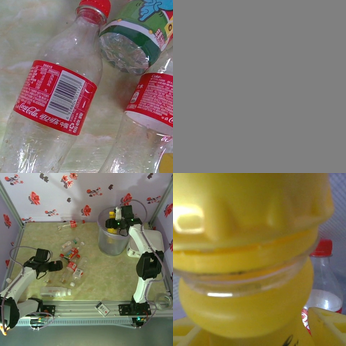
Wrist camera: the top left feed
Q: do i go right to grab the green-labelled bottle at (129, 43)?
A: yes
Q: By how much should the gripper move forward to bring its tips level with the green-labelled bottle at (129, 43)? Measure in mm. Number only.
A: 83
